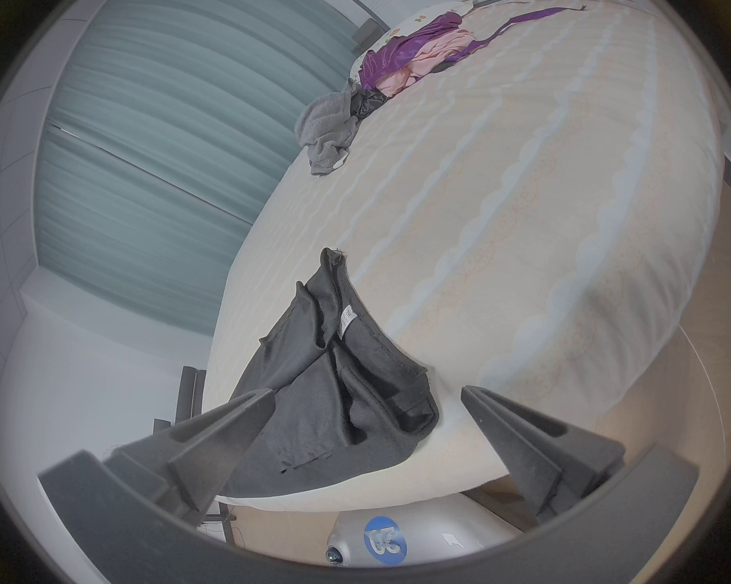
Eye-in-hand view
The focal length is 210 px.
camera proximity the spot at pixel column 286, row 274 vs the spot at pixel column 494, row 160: the spot at pixel column 494, row 160
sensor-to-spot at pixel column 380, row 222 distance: 0.220 meters
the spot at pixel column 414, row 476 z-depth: 0.107 meters
